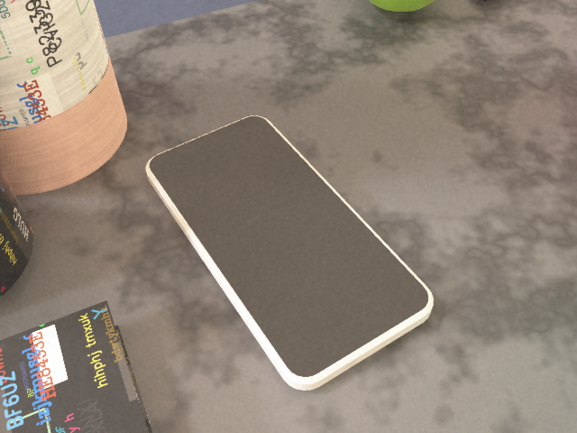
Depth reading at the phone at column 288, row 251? About 0.255 m from the camera.
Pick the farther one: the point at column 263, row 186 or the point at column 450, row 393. The point at column 263, row 186 is further.
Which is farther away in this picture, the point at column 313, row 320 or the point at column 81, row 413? I think the point at column 313, row 320.
